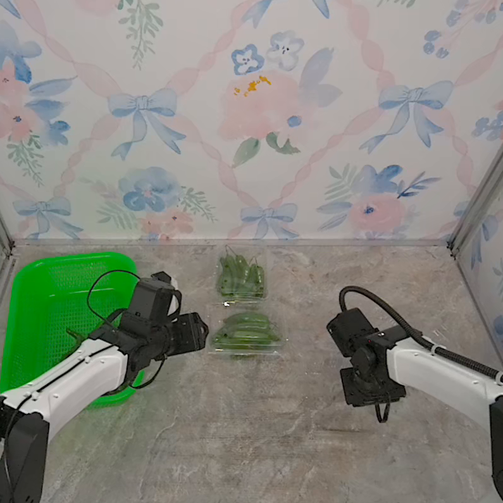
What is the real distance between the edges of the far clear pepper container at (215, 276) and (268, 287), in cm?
12.8
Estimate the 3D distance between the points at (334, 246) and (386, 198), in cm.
16.9
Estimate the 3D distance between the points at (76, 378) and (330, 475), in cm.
54.5
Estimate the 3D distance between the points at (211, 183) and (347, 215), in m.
0.367
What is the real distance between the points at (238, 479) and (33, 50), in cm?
88.5
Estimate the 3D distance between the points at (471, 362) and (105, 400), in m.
0.435
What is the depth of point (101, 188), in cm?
113.8
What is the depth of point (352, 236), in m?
1.265
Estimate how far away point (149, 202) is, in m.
1.168
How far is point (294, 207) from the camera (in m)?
1.187
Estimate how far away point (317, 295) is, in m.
1.128
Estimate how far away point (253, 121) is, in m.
1.006
